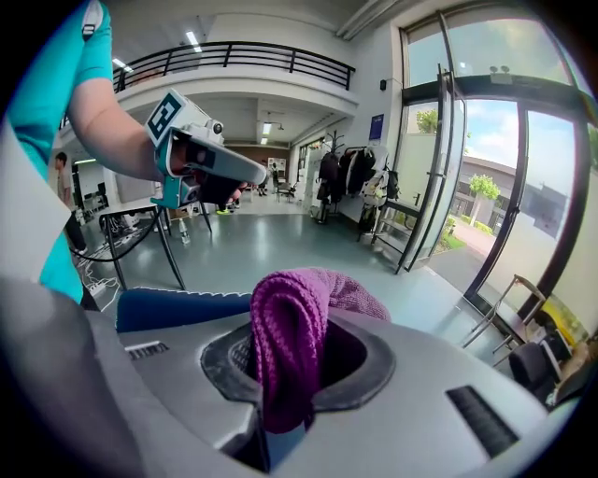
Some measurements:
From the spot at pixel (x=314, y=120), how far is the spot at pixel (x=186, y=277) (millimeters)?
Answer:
4685 millimeters
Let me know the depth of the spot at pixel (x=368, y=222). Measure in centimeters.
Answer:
210.2 centimeters
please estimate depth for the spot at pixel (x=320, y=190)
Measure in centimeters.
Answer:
247.7 centimeters
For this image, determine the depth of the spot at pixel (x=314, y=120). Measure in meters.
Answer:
3.417 meters
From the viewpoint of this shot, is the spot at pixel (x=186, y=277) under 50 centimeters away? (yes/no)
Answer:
no
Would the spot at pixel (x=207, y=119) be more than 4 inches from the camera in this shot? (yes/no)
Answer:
yes
